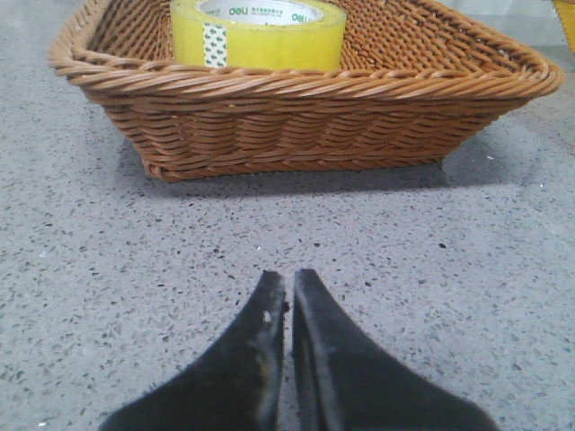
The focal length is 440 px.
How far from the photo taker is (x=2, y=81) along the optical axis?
30.9 centimetres

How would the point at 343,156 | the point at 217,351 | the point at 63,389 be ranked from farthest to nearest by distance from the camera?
1. the point at 343,156
2. the point at 63,389
3. the point at 217,351

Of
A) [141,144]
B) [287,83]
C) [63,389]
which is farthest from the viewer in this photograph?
[141,144]

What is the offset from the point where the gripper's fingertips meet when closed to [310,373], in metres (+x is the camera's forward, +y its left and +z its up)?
(-0.036, -0.004, 0.001)

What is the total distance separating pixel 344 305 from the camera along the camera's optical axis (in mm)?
173

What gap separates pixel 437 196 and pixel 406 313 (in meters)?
0.090

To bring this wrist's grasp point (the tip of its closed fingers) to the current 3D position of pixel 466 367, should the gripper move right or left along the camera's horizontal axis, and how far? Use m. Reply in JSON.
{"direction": "right", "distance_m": 0.063}

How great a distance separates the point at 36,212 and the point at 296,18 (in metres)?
0.207

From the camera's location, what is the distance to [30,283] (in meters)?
0.168

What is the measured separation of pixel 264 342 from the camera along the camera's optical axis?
0.077 metres

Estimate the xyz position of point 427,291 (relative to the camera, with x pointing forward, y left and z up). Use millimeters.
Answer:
(184, -57, -39)

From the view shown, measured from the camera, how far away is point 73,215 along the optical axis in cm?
20.1

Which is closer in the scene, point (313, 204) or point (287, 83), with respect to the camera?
point (287, 83)

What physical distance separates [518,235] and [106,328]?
0.190 metres

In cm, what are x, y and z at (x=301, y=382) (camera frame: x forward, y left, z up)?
(9.7, -0.3, -4.0)

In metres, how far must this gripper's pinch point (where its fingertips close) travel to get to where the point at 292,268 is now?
0.071

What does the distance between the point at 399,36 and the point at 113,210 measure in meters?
0.258

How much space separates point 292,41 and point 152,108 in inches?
4.02

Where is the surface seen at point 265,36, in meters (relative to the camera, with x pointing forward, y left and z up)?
(0.242, 0.012, 0.088)

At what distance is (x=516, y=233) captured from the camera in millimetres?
221

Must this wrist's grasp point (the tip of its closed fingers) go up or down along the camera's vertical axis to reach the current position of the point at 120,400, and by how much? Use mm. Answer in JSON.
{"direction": "down", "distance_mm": 29}

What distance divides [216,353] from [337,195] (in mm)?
167

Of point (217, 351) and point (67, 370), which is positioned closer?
point (217, 351)

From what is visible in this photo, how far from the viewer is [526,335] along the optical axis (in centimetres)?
17.0

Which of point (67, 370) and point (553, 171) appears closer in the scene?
point (67, 370)

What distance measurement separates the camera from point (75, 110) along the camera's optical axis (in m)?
0.283

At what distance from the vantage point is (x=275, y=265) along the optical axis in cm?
18.8
